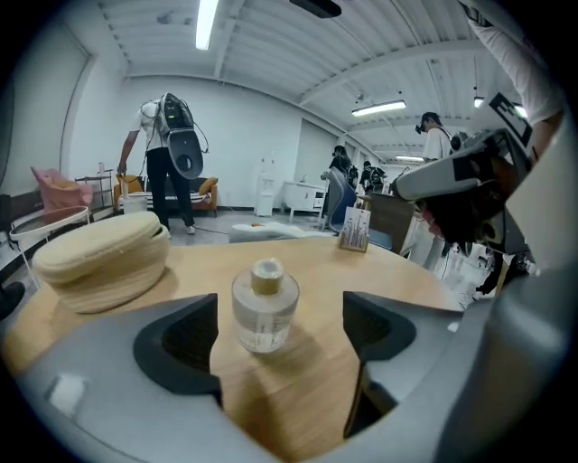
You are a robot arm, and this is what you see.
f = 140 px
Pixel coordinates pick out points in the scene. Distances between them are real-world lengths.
From the spot at pixel 188,212 to the spot at pixel 347,112 it is 4.11 m.
Between the spot at pixel 307,112 and the spot at pixel 188,212, the lens is nearest to the spot at pixel 188,212.
The spot at pixel 358,136 is at a depth of 3.70 m.
The depth at the spot at pixel 198,118 is 1.84 m.
